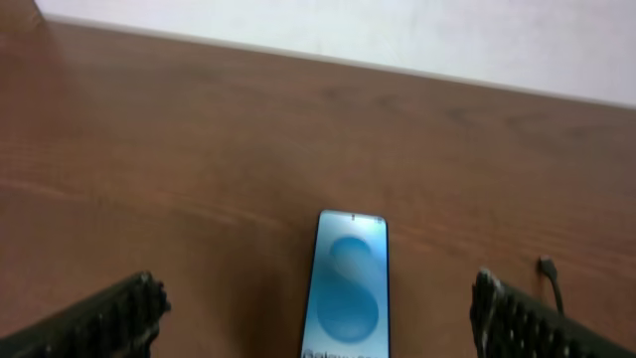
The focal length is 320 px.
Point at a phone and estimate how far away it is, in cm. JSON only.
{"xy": [348, 297], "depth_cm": 29.1}
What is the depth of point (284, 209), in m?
0.36
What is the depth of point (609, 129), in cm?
51.4
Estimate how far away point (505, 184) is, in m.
0.41
